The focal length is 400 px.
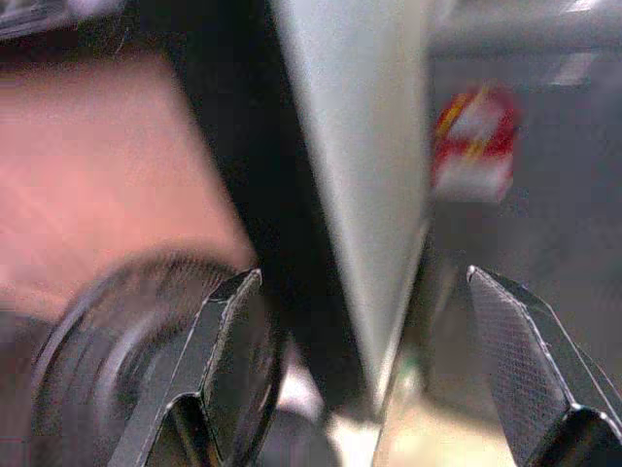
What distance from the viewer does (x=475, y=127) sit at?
39.5 cm

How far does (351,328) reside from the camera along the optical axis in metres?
0.638

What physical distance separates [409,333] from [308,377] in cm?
25.0

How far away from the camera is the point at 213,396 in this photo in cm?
7.4

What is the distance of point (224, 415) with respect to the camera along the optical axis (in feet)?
0.259

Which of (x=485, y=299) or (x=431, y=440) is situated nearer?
(x=485, y=299)

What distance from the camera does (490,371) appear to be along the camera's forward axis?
0.314 ft

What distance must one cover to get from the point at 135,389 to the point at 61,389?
0.081m

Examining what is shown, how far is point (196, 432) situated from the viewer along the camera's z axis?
72 millimetres

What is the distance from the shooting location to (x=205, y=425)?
0.238 ft

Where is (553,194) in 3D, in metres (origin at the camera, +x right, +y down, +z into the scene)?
(0.245, -0.042, 0.413)

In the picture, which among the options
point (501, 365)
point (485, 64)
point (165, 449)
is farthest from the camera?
point (485, 64)

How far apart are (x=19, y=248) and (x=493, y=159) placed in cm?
103.9

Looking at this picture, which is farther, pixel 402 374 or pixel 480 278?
pixel 402 374

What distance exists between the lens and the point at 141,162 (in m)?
0.566

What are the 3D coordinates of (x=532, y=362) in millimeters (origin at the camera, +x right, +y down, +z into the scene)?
(42, 25, 79)

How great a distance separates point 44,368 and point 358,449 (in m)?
0.690

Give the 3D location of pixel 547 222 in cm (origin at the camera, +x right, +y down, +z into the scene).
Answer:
(25.4, -1.4, 43.8)

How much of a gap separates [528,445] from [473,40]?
0.360 meters

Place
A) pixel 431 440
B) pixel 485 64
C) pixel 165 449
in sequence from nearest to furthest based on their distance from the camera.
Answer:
pixel 165 449
pixel 485 64
pixel 431 440

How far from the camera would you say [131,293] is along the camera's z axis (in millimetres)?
473

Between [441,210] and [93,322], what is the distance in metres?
0.422

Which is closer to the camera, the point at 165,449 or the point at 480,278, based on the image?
the point at 165,449
